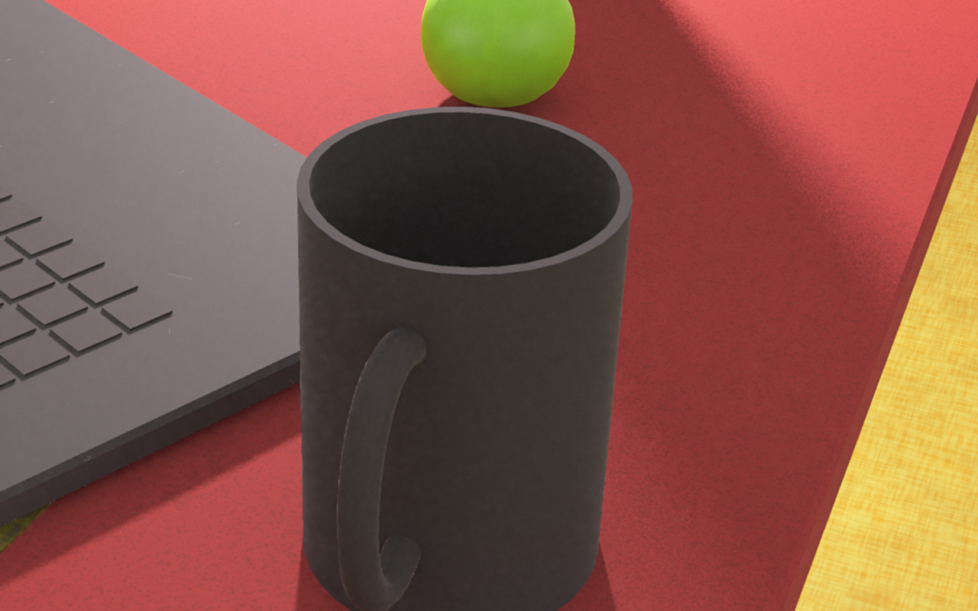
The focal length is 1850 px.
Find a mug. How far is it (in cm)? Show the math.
Position in the image: (458, 357)
Endpoints: (300, 358), (616, 358)
Size in pixels = 616 - 300 = 316 px
Real size: about 8.1 cm
Depth = focal length * real size / size in pixels = 1850 * 8.1 / 316 = 47.4 cm
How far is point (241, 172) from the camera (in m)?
0.66
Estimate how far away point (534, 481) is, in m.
0.47
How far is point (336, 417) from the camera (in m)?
0.46
